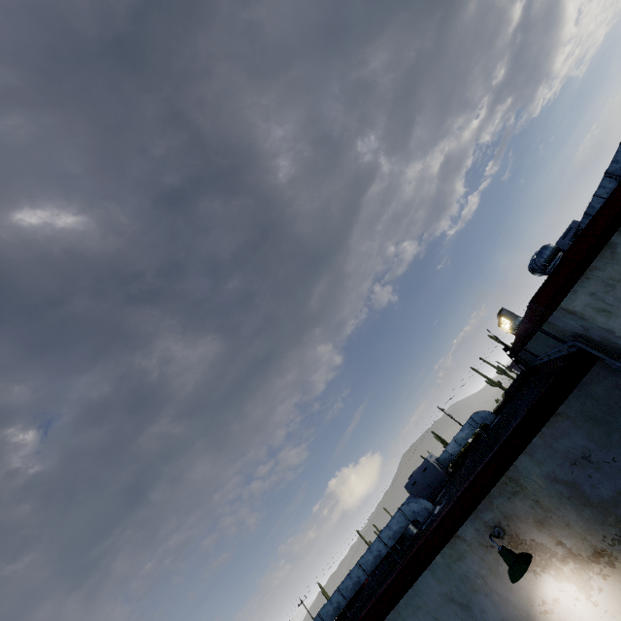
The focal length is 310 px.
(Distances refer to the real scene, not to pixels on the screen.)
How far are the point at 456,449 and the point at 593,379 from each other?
782 cm

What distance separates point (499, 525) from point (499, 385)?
7474cm

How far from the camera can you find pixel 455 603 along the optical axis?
4.85 metres

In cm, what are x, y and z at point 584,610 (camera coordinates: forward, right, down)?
(413, 365, 399)

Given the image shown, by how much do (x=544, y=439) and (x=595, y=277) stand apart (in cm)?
262

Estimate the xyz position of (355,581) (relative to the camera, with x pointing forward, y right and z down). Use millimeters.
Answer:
(8508, 1236, 7431)

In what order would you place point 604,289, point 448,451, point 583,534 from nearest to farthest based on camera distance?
point 604,289 → point 583,534 → point 448,451

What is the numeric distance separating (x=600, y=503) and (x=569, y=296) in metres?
3.04

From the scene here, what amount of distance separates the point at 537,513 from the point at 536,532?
0.83 feet

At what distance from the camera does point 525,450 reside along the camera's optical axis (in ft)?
15.6

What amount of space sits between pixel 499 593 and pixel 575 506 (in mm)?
1727

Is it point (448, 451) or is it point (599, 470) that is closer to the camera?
point (599, 470)

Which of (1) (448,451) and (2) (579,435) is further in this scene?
(1) (448,451)

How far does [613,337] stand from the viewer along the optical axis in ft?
11.1

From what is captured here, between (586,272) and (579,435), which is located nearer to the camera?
(586,272)

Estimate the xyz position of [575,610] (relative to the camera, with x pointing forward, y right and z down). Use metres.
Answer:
(4.17, 3.56, 4.03)

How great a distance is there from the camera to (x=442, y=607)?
16.1 feet

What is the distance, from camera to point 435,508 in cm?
808

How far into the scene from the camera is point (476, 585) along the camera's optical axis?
4.75 m

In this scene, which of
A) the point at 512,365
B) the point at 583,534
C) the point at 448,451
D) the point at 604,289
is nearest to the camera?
the point at 604,289

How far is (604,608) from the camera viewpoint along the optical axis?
404cm

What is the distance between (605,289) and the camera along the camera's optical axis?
11.1 feet

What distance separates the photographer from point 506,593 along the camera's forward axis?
15.0 feet
